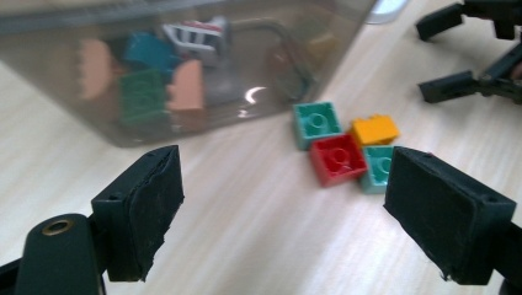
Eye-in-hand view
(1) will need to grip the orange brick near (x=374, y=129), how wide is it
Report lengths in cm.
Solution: 3.5
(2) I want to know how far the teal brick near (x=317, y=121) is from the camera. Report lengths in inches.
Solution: 8.6
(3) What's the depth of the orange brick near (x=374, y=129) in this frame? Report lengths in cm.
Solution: 20.1
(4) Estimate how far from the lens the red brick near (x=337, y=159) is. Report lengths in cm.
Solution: 20.7
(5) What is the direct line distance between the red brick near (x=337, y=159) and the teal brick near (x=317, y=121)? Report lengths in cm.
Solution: 3.6
